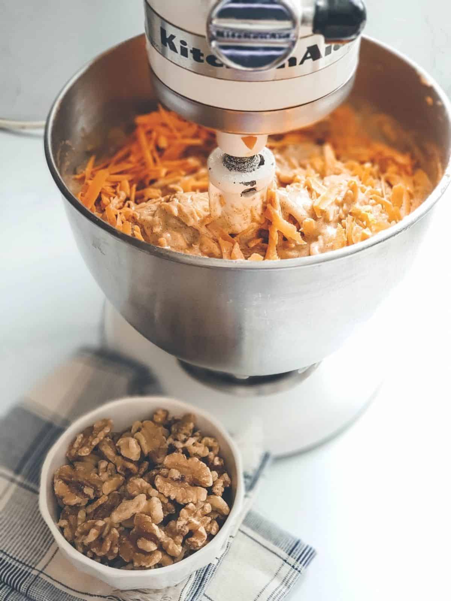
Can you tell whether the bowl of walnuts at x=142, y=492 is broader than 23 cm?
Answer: no
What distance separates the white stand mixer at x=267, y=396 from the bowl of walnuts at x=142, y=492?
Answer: Somewhere around 13.7 cm.
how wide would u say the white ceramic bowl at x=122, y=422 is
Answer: It's about 13.5 cm across.
